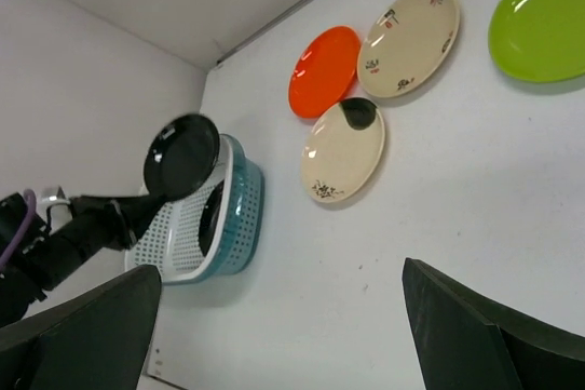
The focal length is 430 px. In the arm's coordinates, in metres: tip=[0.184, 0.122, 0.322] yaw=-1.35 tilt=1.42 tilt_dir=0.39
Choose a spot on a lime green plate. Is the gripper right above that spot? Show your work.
Lime green plate: pixel (566, 17)
Spot straight below the gripper: (574, 356)
Error right in the image ≈ 0.081 m
Error up in the image ≈ 0.298 m
Image right, in the arm's axes = (cos(yaw), sin(yaw)) = (cos(-1.35), sin(-1.35)) = (0.219, -0.976)
Image up, in the arm's axes = (-sin(yaw), cos(yaw)) = (0.976, 0.219)
Move = error right × image right + error up × image up = 0.081 × (0.219, -0.976) + 0.298 × (0.976, 0.219) = (0.309, -0.014) m
Goal = tip + move = (0.184, 0.122) + (0.309, -0.014) = (0.493, 0.108) m
Distance to move = √(0.309² + (-0.014)²) = 0.309 m
Lined up (within 0.02 m)? 0.309 ≥ 0.02, so no
